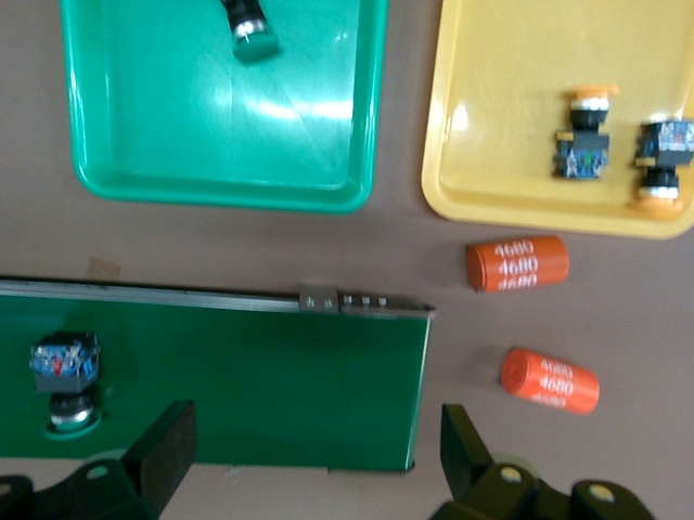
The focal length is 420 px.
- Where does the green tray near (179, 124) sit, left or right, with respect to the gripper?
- I'm going with left.
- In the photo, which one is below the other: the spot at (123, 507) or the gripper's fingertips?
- In the photo, the spot at (123, 507) is below the gripper's fingertips.
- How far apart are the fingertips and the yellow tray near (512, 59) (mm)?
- Looks like 348 millimetres.
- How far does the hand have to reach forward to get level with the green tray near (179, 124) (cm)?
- It's 22.4 centimetres.
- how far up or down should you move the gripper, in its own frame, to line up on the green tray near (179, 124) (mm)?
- The TCP, moving up or down in the end effector's frame to center on the green tray near (179, 124), needs to go 157 millimetres up.
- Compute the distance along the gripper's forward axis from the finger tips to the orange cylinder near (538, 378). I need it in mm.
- Estimated 227 millimetres.
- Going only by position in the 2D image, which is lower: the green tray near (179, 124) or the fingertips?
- The fingertips are lower in the 2D image.
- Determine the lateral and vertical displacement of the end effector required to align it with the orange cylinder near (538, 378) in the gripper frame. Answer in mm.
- Move the gripper 194 millimetres to the right and 79 millimetres down.
